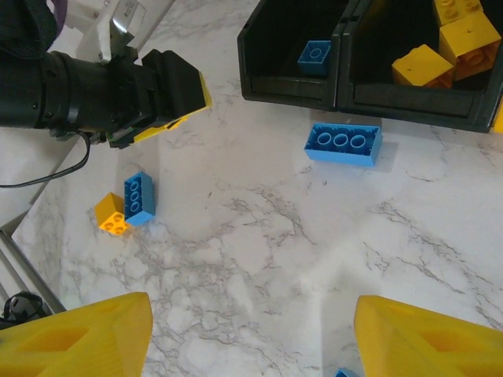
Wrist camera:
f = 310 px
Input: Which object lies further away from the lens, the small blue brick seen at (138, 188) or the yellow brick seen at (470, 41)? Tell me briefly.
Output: The small blue brick is the more distant one.
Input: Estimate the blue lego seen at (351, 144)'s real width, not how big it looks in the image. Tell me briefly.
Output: Roughly 3.7 centimeters.
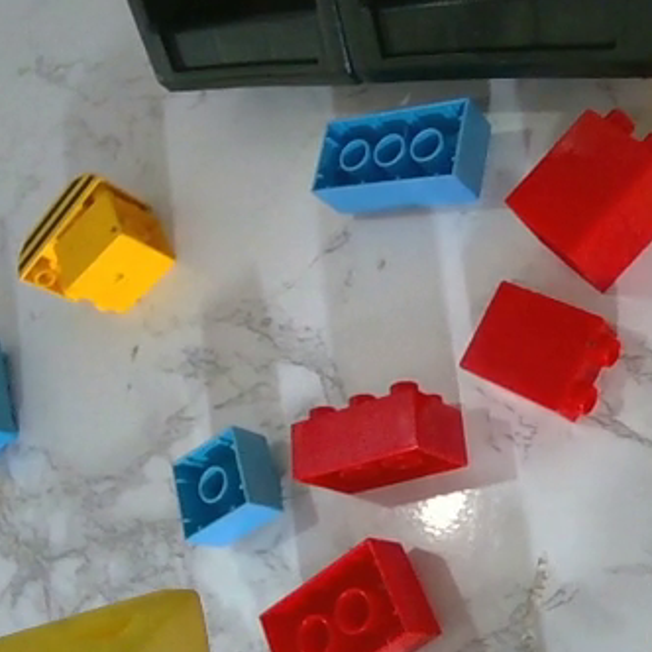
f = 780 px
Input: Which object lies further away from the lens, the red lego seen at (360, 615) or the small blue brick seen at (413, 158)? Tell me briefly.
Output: The small blue brick is the more distant one.
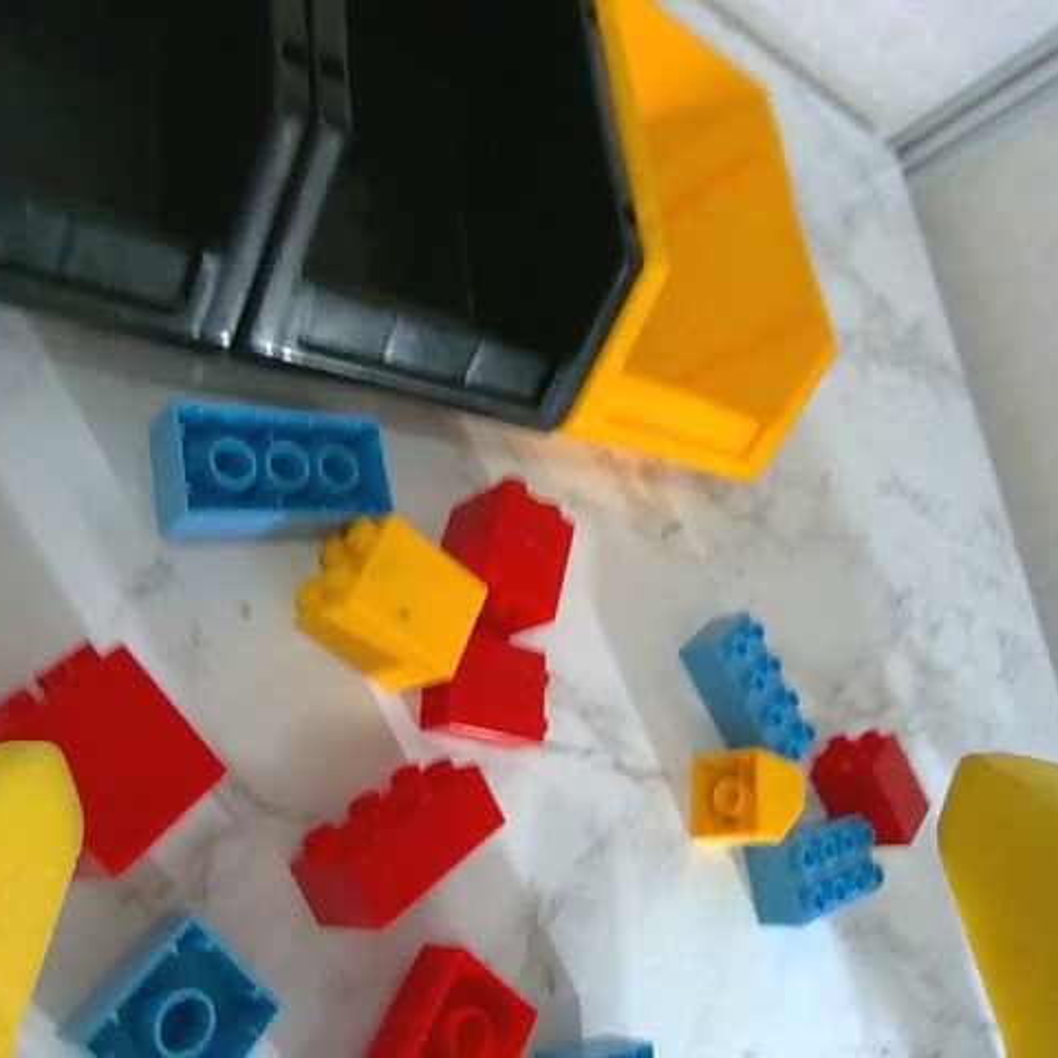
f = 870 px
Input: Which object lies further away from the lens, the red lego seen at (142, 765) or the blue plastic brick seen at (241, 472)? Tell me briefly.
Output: The blue plastic brick is the more distant one.
